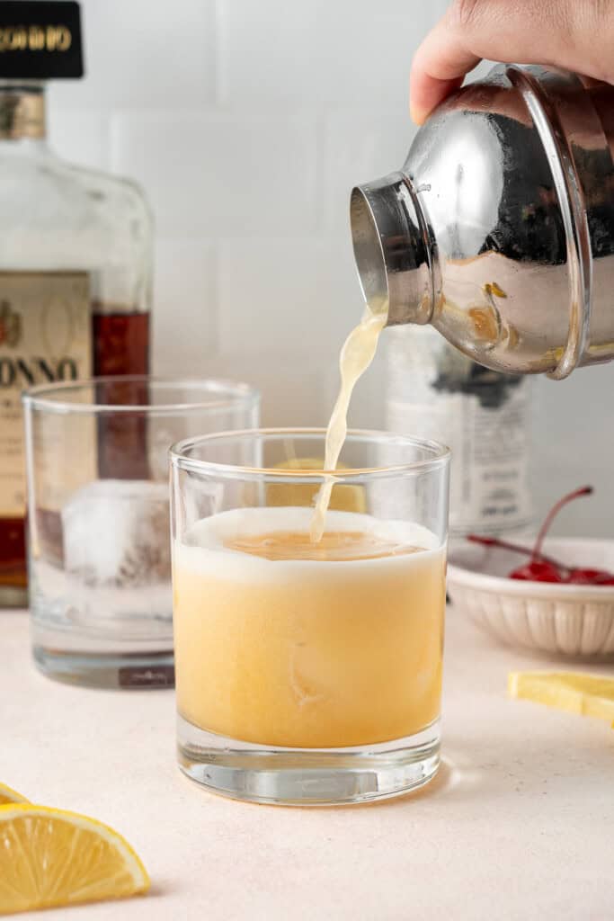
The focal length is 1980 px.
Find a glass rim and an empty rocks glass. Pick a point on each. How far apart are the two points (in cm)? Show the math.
Glass rim: at (307, 473), depth ≈ 55.5 cm
Empty rocks glass: at (111, 521), depth ≈ 69.4 cm
Difference across the image ≈ 7.1 cm
Depth difference = 69.4 - 55.5 = 13.9 cm
Straight-line distance = √(difference across the image² + depth difference²) = √(7.1² + 13.9²) = 15.6 cm
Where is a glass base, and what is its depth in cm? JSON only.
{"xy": [307, 768], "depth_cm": 56.6}
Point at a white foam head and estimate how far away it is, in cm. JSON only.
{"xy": [292, 520], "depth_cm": 57.3}
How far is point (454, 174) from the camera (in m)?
0.562
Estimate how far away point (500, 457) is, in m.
0.809
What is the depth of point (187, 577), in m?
0.579
